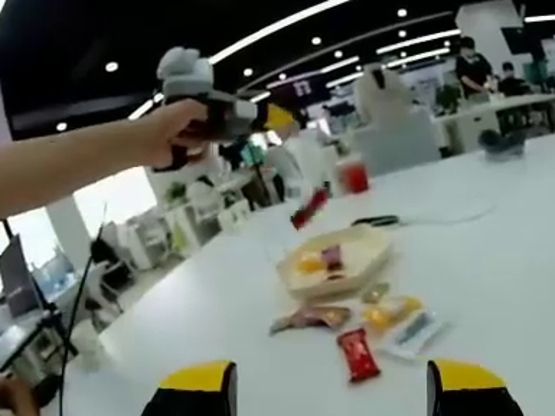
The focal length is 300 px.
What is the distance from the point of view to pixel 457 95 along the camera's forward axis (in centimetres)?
260.3

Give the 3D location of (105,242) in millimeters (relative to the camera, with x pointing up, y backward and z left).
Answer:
(-278, -2381, 1528)

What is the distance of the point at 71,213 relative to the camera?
4.139 metres

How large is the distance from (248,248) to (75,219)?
182.23 inches

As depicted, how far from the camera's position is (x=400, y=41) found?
16.496 feet

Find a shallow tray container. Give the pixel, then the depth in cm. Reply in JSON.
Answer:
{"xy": [330, 261], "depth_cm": 52.4}

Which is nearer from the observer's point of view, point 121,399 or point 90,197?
point 121,399

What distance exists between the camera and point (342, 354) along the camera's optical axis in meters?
0.314

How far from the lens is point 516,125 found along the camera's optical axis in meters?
2.775

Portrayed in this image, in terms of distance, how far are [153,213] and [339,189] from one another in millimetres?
4281

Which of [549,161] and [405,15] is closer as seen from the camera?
[549,161]

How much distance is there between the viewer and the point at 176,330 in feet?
1.786

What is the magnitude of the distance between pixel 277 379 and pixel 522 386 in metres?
0.261

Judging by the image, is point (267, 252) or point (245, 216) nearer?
point (267, 252)

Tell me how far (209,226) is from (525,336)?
3.995 meters

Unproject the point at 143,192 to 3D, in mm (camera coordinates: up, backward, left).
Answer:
(306, -5253, 2485)

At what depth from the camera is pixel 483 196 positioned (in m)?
0.548

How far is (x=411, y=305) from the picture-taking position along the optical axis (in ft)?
1.053
